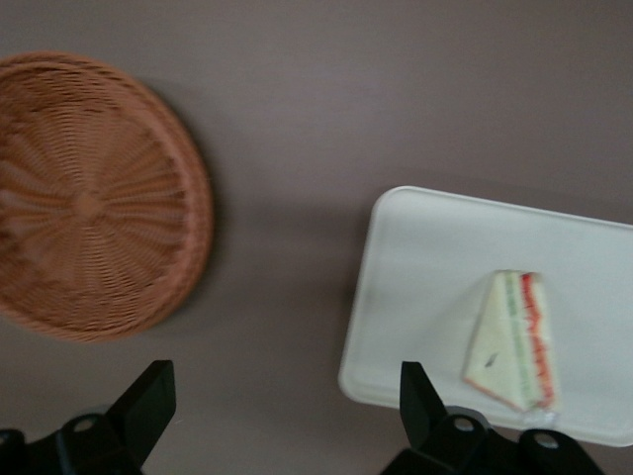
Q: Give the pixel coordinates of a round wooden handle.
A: not found
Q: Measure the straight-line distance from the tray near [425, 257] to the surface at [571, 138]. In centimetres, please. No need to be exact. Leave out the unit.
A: 19
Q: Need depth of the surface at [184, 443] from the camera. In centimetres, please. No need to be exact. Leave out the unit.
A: 51
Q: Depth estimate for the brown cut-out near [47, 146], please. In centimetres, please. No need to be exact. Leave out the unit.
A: no brown cut-out visible
